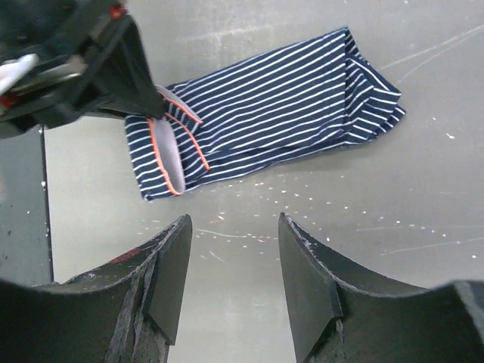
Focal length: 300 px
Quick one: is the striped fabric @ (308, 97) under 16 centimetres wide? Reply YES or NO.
YES

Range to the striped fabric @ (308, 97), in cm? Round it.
about 24 centimetres

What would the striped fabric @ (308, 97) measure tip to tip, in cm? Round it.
about 17 centimetres

